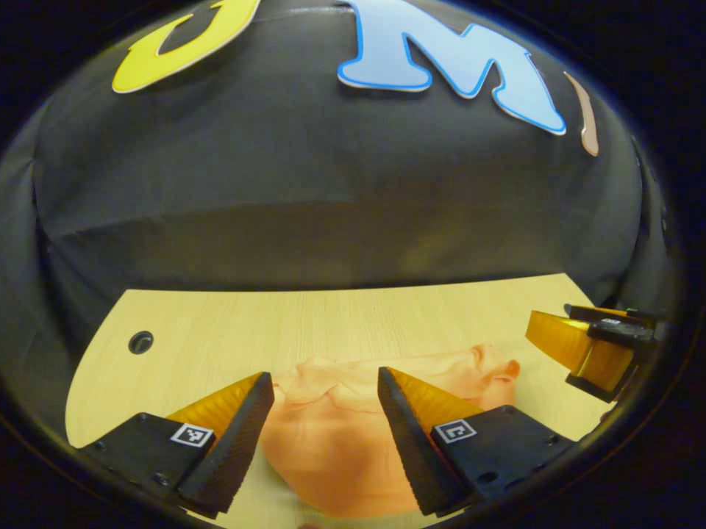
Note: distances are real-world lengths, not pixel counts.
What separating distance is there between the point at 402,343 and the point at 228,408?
0.275 meters

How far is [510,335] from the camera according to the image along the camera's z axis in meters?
0.325

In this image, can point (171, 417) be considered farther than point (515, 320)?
No

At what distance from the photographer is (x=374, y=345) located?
0.312 metres

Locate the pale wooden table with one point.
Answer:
(309, 322)

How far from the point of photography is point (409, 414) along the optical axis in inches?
3.41

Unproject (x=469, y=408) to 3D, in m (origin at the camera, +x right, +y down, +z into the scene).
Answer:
(0.058, 0.076, 0.081)

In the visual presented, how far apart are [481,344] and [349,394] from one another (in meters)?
0.220

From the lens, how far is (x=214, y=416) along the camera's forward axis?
0.072 meters

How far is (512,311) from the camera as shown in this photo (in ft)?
1.242

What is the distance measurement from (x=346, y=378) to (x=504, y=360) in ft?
0.805

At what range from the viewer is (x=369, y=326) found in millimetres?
348

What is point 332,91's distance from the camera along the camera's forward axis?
0.705ft

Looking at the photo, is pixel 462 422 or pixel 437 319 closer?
pixel 462 422

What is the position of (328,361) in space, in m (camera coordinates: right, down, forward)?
(-0.030, 0.146, 0.287)

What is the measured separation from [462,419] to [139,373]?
48.2cm

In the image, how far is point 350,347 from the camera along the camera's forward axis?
0.308 m
